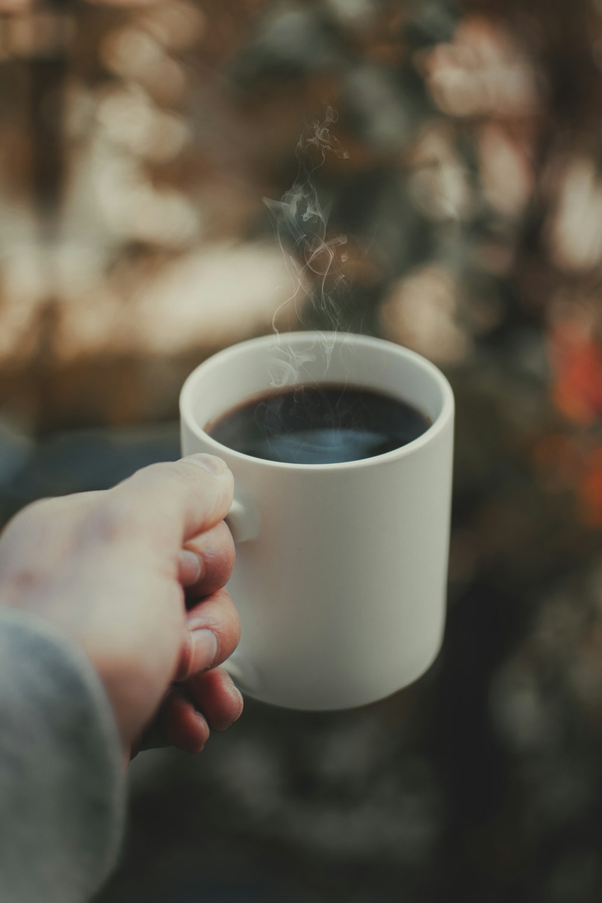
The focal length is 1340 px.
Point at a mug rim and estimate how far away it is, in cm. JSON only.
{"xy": [334, 338], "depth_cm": 43.4}
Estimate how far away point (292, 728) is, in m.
0.63
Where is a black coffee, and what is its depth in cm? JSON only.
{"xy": [318, 425], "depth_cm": 42.2}
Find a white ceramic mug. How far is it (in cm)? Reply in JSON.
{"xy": [332, 527], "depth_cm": 37.8}
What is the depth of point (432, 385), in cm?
41.7
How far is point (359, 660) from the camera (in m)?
0.40
